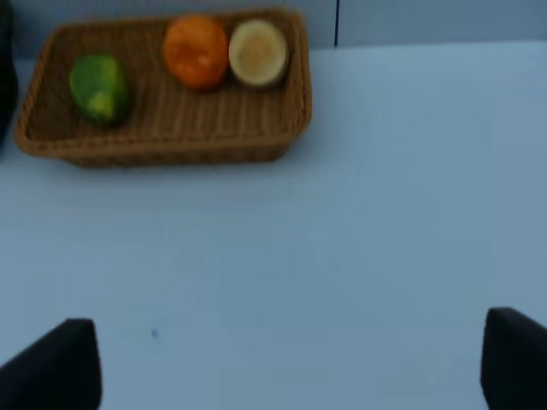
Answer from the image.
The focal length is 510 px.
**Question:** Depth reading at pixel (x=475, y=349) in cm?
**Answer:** 42.6

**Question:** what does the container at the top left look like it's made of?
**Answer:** it looks like woven wicker, or plastic made to look like it.

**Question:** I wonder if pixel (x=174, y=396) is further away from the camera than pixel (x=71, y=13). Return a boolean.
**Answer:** False

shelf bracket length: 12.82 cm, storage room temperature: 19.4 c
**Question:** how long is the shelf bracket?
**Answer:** the shelf bracket is 12.82 cm long.

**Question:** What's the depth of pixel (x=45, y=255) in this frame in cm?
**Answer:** 50.3

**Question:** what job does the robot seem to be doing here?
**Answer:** it might be putting produce into a container or taking it out, but the gripper isn't holding anything visible so it's hard to say.

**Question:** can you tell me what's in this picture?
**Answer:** a brown woven basket holding a green item, an orange round one and a pale round one sits on a whitish table, with dark gripper fingers at the bottom corners.

